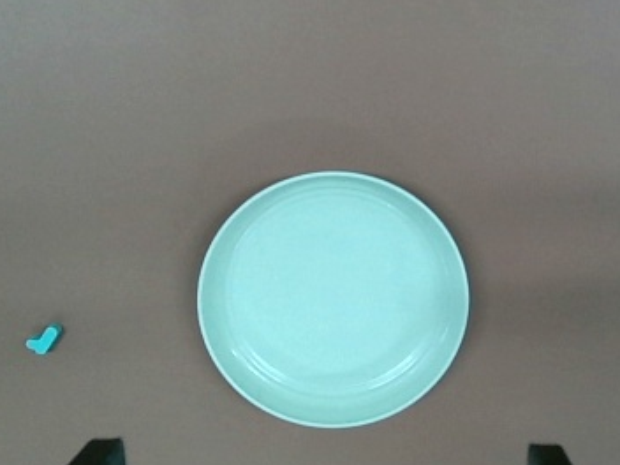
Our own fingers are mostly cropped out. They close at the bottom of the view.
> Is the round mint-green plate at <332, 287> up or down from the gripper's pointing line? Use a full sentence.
For pointing at the round mint-green plate at <332, 287>, the required vertical shift in the gripper frame is down.
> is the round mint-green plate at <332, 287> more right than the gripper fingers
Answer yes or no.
no
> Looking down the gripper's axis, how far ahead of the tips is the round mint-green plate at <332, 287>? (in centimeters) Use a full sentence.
The gripper's remaining advance to be level with the round mint-green plate at <332, 287> is 35.0 cm.
